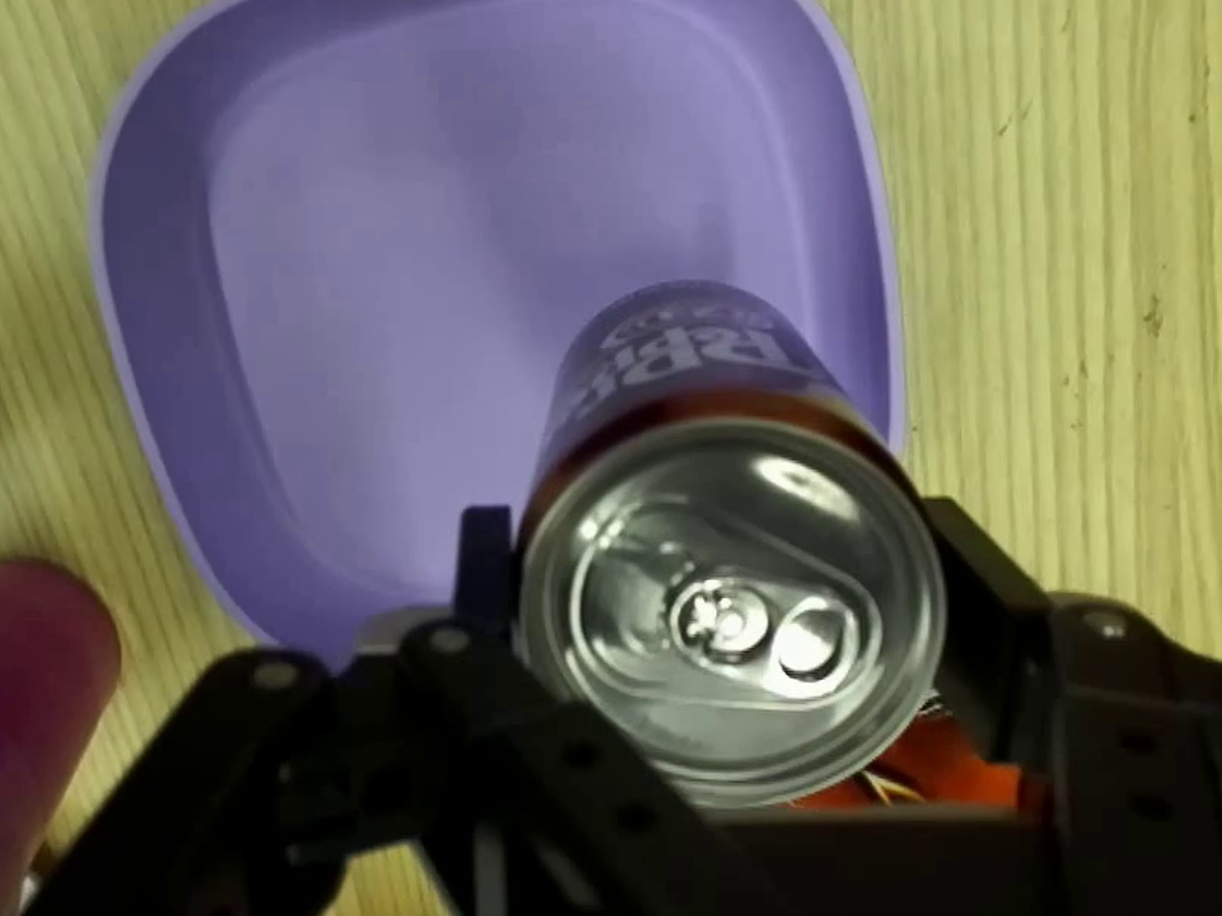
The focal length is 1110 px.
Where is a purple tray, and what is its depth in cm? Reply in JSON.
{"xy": [506, 118], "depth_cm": 27.7}
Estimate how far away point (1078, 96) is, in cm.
27.0
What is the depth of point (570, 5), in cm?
26.8
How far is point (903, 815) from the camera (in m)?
0.10
